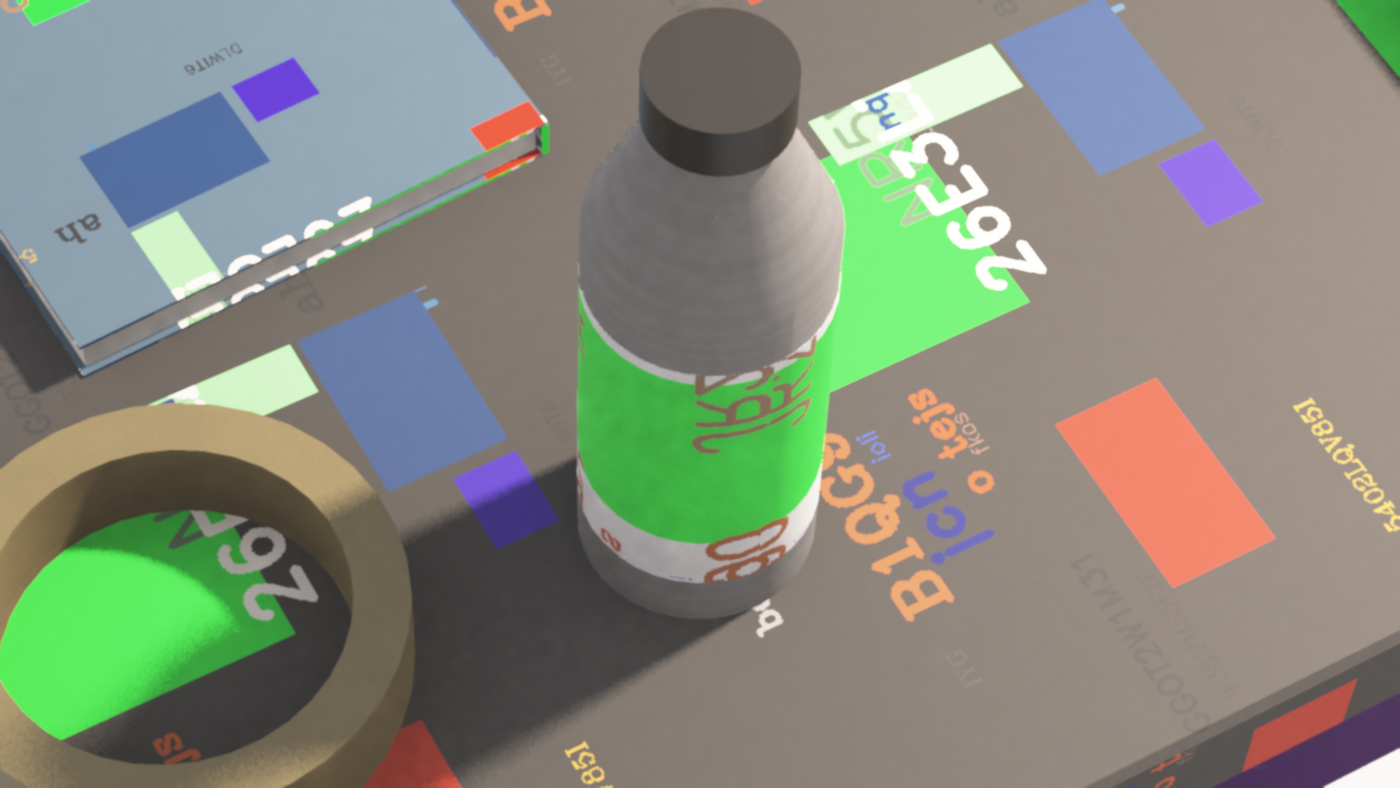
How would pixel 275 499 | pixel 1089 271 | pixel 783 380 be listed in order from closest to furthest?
pixel 783 380, pixel 275 499, pixel 1089 271

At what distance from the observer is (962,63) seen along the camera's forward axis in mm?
930

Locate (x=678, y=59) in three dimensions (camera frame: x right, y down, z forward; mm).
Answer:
(-4, -62, 730)

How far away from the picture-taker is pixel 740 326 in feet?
2.471

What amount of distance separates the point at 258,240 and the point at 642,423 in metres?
0.135

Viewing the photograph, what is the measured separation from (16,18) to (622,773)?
0.238m

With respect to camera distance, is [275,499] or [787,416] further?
[275,499]

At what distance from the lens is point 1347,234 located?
35.64 inches

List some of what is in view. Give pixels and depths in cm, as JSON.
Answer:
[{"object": "bottle", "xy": [706, 325], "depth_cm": 75.2}]

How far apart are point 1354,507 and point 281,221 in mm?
247

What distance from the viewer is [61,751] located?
2.601ft

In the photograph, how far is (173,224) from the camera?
882 millimetres

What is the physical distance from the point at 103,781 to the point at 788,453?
0.153 m

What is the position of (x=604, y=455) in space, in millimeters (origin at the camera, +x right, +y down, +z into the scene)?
(-20, 13, 807)

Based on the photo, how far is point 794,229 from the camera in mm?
749

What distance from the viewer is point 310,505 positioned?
830mm

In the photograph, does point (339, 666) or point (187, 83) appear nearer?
point (339, 666)

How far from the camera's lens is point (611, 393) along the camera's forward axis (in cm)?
78.6
